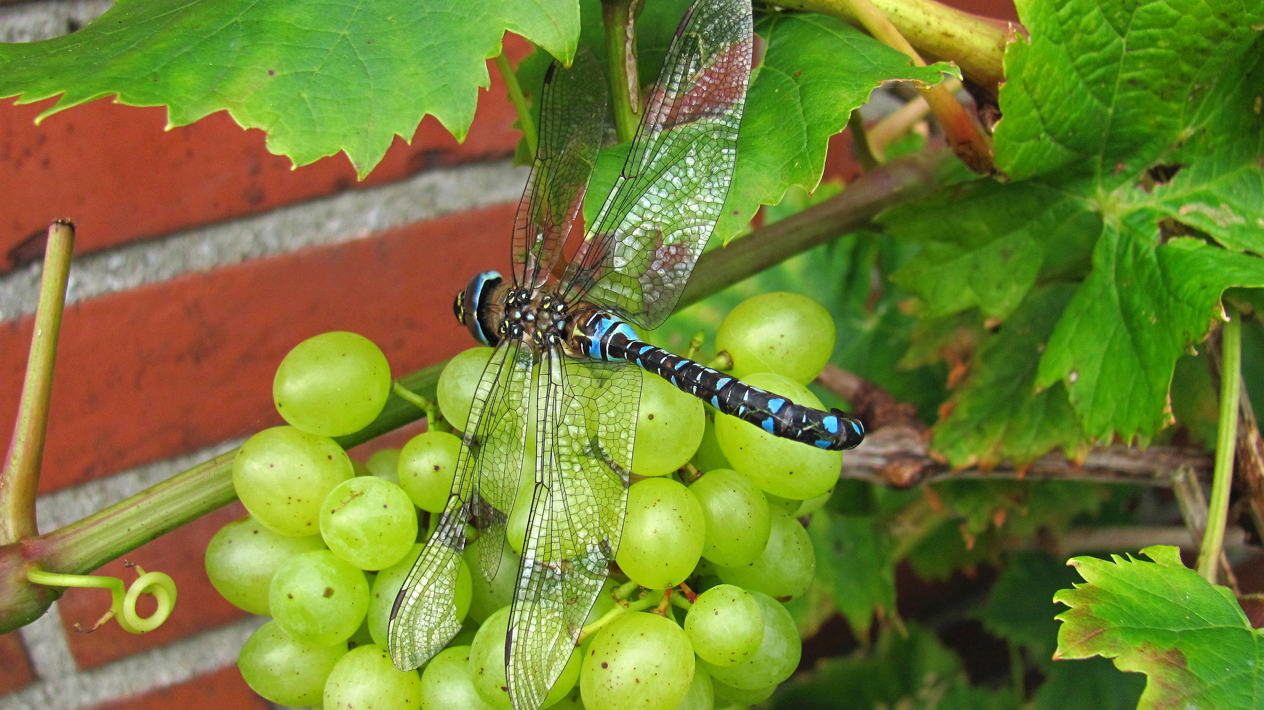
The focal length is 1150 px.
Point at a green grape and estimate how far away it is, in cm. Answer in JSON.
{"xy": [778, 451], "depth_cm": 14.8}
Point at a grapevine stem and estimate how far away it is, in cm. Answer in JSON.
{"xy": [1224, 442], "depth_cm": 16.9}
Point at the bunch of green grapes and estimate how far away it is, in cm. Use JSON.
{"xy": [656, 582], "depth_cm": 14.2}
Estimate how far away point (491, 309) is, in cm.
18.3
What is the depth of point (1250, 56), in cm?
16.5
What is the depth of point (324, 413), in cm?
14.9
